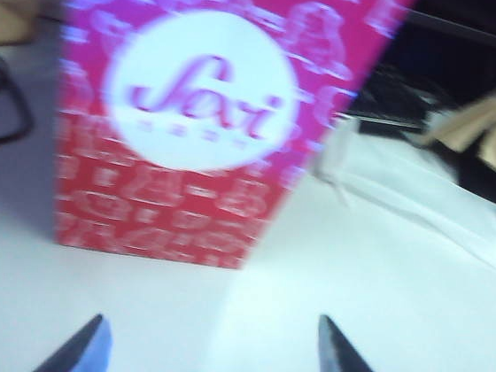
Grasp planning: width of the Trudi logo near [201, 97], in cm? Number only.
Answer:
8.3
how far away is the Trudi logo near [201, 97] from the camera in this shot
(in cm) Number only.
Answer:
17.8
